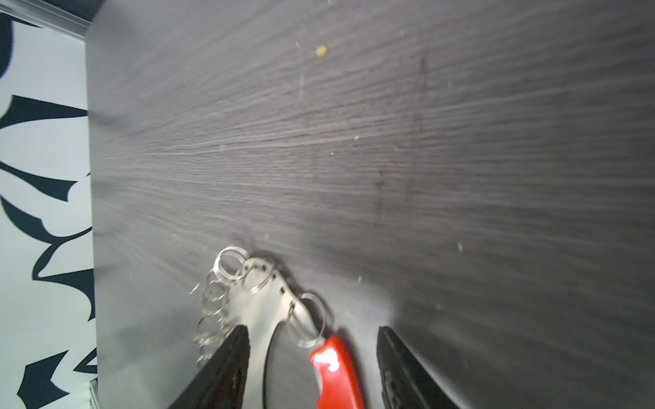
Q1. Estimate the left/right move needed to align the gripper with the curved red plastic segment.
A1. Close to 0.4 in to the right.

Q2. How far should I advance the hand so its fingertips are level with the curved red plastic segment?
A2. 0.3 in more.

